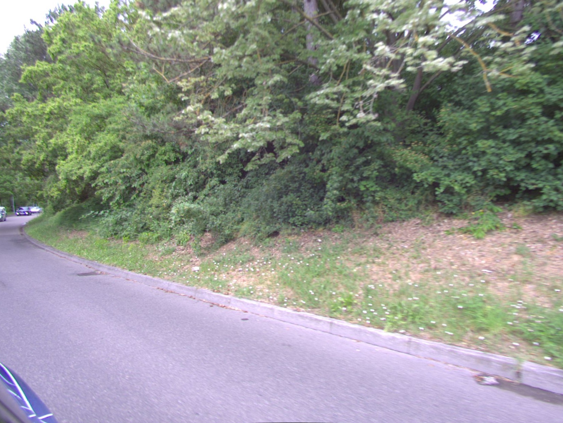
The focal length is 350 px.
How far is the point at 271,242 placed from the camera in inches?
308

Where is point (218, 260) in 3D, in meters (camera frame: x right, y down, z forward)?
(-1.35, 1.03, 7.68)

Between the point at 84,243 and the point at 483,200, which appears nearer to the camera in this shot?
the point at 483,200

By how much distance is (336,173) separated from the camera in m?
6.65

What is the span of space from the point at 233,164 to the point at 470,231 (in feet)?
22.6

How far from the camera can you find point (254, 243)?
26.4ft

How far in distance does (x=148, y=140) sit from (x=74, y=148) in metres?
4.49

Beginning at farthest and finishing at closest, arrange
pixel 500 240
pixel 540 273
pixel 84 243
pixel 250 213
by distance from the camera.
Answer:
1. pixel 84 243
2. pixel 250 213
3. pixel 500 240
4. pixel 540 273

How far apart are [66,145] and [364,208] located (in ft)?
46.7

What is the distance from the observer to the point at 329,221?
25.2 feet

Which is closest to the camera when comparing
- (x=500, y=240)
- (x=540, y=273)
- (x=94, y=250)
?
(x=540, y=273)

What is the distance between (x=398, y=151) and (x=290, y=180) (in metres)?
2.63

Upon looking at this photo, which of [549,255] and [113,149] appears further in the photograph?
[113,149]

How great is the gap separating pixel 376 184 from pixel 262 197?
11.0 feet

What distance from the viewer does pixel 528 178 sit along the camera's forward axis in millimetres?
5651

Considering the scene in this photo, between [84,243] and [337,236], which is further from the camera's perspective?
[84,243]

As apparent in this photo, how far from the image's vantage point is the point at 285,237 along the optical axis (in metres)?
7.86

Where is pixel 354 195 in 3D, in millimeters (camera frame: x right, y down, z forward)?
(1557, -343, 7454)

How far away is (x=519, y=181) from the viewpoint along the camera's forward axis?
5.74 m

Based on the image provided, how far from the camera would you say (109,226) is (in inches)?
559

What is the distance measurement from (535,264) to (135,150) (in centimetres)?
1157

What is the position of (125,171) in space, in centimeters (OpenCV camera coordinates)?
(-508, -128, 1167)

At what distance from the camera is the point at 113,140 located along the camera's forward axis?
13054mm
